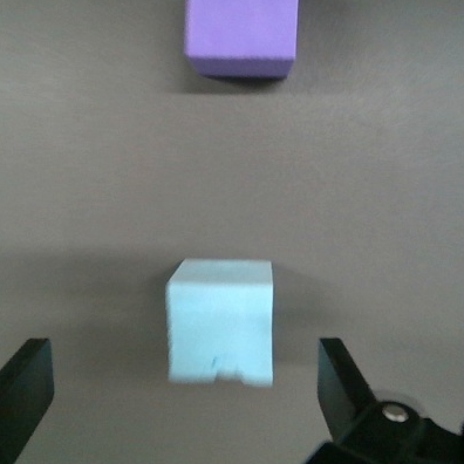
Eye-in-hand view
Not the length, the width: how wide is the blue block at (222, 321)?
Answer:
5.8 cm.
depth of the purple block at (243, 9)
Answer:
24.9 cm.
how far the purple block at (243, 9) from the blue block at (222, 321)
Answer:
17.1 cm.
